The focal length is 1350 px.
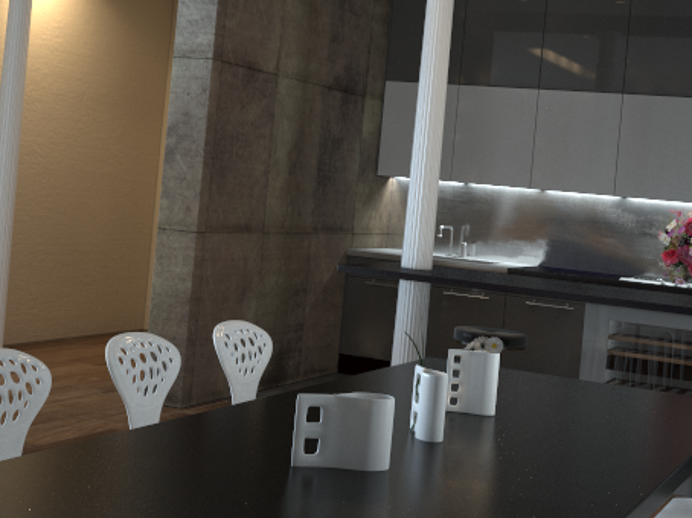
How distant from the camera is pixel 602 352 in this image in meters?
6.95

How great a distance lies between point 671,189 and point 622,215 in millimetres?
573

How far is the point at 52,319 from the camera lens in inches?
397

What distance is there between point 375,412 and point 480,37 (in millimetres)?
7091

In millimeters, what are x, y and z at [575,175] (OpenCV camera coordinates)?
(1619, -593, 9652)

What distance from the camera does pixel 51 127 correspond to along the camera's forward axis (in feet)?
32.1

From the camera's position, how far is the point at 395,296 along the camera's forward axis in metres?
9.74

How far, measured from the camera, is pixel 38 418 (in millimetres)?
7149

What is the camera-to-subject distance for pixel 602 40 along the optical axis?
955 centimetres

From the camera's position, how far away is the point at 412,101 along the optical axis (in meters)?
10.1

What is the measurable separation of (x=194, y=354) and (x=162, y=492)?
5.19 metres

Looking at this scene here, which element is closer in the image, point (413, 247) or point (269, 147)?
point (413, 247)

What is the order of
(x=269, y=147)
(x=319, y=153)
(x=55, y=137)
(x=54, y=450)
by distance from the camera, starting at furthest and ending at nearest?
(x=55, y=137)
(x=319, y=153)
(x=269, y=147)
(x=54, y=450)

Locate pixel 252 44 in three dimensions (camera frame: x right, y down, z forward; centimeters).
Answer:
(-57, -130, 815)

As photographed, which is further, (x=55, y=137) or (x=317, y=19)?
(x=55, y=137)

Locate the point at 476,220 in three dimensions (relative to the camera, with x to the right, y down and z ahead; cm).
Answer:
(98, -30, 1032)

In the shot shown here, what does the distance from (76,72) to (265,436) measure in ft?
23.2

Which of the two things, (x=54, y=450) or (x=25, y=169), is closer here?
(x=54, y=450)

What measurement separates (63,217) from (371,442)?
7.28 m

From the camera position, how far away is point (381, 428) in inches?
124

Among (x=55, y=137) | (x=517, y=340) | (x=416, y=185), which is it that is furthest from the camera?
(x=55, y=137)

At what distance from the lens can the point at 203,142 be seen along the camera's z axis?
7.76 meters

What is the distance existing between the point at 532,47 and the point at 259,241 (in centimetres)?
265
